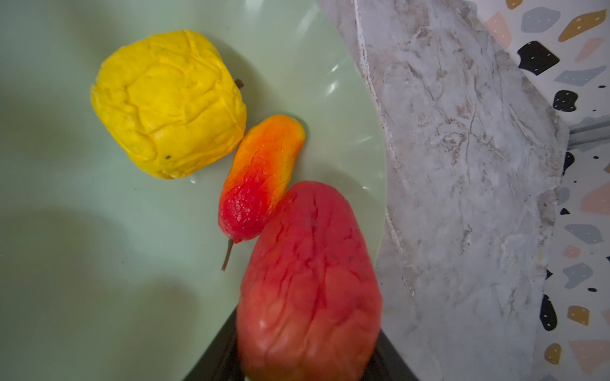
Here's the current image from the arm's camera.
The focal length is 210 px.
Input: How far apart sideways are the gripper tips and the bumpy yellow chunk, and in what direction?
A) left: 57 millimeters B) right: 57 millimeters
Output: A) left: 57 millimeters
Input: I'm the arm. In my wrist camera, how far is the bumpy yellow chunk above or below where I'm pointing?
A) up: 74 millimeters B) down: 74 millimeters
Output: A) up: 74 millimeters
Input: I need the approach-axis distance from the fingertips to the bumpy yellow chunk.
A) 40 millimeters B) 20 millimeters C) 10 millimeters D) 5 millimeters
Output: A) 40 millimeters
